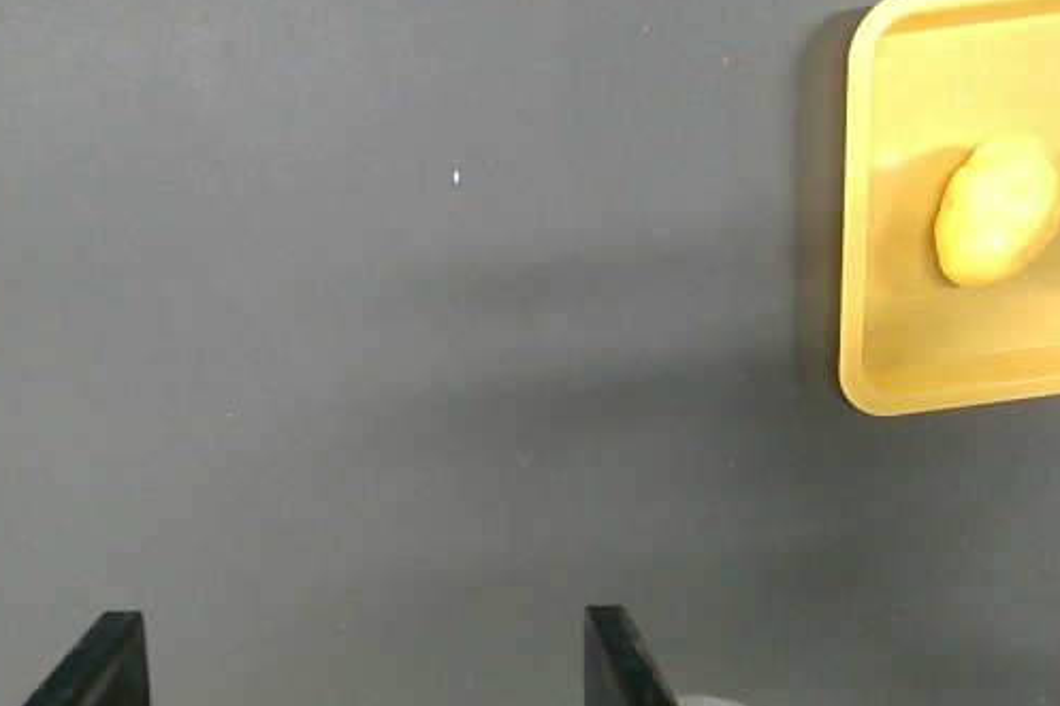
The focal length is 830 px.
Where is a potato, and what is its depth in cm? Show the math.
Position in the image: (1003, 207)
Edge pixels: (954, 173), (1040, 250)
Apparent size = sqrt((1040 - 954)^2 + (250 - 173)^2) = 115 px
Real size ≈ 6.8 cm
Distance from the camera = focal length * real size / apparent size = 830 * 6.8 / 115 = 49.1 cm
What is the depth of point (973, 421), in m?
0.578
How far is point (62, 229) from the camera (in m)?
0.520
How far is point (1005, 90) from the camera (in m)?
0.507
